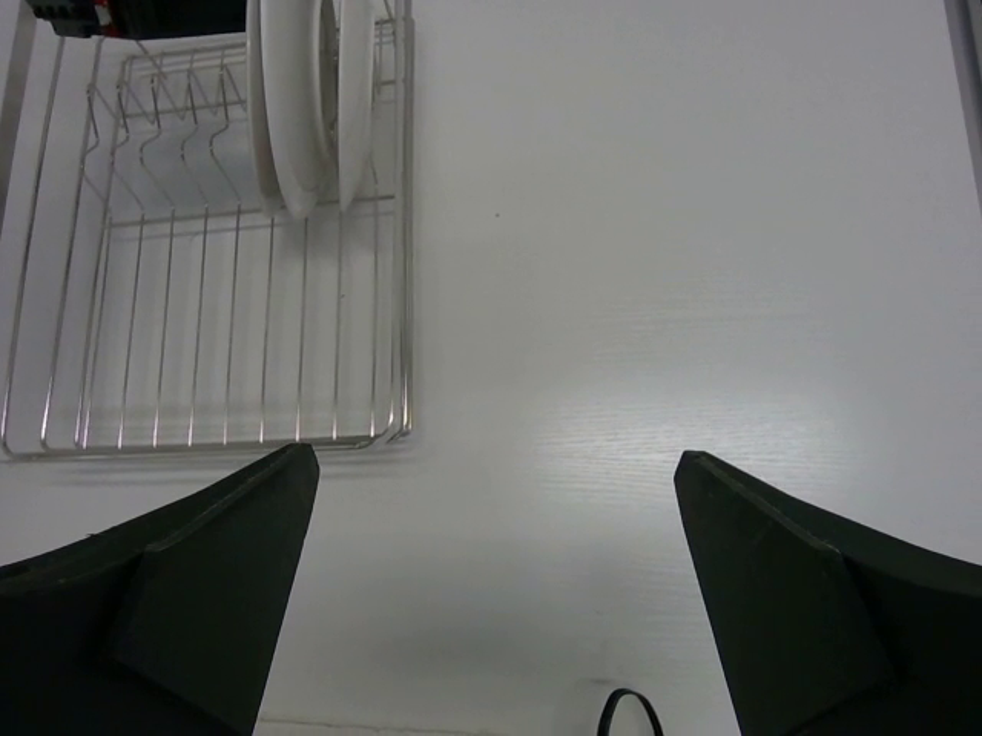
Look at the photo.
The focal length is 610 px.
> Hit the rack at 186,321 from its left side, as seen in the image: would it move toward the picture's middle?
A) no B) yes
B) yes
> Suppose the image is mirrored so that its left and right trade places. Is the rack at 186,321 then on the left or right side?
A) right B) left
A) right
